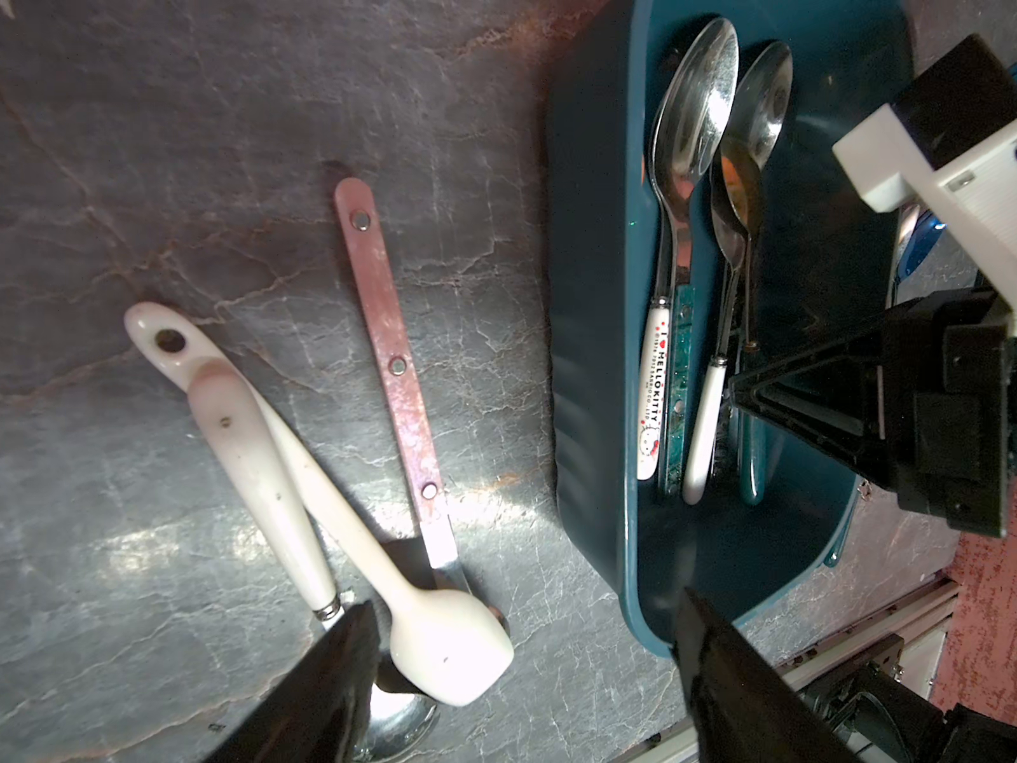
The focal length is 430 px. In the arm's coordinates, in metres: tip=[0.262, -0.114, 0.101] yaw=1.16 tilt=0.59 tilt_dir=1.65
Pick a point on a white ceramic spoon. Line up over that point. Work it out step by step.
White ceramic spoon: at (451, 647)
Going straight down, the gripper lands at: (425, 486)
Error right in the picture ≈ 0.003 m
Error up in the picture ≈ -0.057 m
Picture right, in the arm's axes = (cos(yaw), sin(yaw)) = (cos(1.16), sin(1.16)) = (0.399, 0.917)
Picture up, in the arm's axes = (-sin(yaw), cos(yaw)) = (-0.917, 0.399)
Move = error right · picture right + error up · picture up = 0.003 · (0.399, 0.917) + (-0.057) · (-0.917, 0.399) = (0.053, -0.020) m
Goal = tip + move = (0.262, -0.114) + (0.053, -0.020) = (0.315, -0.134) m
Length of the move = √(0.053² + (-0.020)²) = 0.057 m
Lined up before moving (within 0.02 m)? 0.057 ≥ 0.02, so no
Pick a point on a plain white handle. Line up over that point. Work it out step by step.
Plain white handle: at (714, 379)
Going straight down, the gripper lands at: (425, 486)
Error right in the picture ≈ 0.158 m
Error up in the picture ≈ 0.021 m
Picture right, in the arm's axes = (cos(yaw), sin(yaw)) = (cos(1.16), sin(1.16)) = (0.399, 0.917)
Picture up, in the arm's axes = (-sin(yaw), cos(yaw)) = (-0.917, 0.399)
Move = error right · picture right + error up · picture up = 0.158 · (0.399, 0.917) + 0.021 · (-0.917, 0.399) = (0.044, 0.153) m
Goal = tip + move = (0.262, -0.114) + (0.044, 0.153) = (0.306, 0.039) m
Length of the move = √(0.044² + 0.153²) = 0.159 m
Lined up before moving (within 0.02 m)? 0.159 ≥ 0.02, so no
